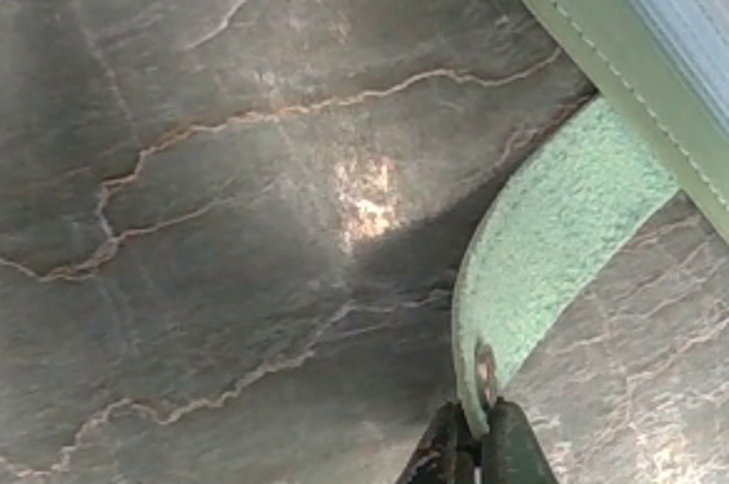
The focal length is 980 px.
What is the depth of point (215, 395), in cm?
13.7
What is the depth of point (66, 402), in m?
0.128
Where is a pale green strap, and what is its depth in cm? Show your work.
Pixel: (590, 188)
Opposite edges: (454, 358), (636, 132)
Size in pixels = sqrt((636 - 454)**2 + (358 - 132)**2) = 290 px
True size ~ 4.4 cm
Depth = focal length * true size / size in pixels = 980 * 4.4 / 290 = 14.9 cm
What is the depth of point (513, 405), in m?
0.147
